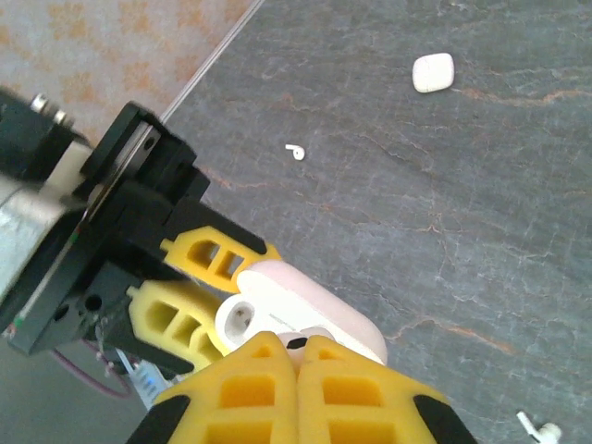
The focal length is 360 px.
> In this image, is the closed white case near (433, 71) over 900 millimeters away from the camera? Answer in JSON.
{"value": false}
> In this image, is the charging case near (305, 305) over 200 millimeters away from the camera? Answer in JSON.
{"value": false}
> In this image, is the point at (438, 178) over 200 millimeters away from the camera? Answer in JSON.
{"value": true}
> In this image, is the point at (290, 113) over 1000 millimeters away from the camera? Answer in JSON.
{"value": false}
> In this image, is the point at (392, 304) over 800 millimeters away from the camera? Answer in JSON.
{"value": false}
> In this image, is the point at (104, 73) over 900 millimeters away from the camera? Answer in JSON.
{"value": false}
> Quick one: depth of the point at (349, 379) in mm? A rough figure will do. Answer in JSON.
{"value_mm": 70}
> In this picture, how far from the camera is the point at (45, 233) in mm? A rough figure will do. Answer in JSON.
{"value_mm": 74}
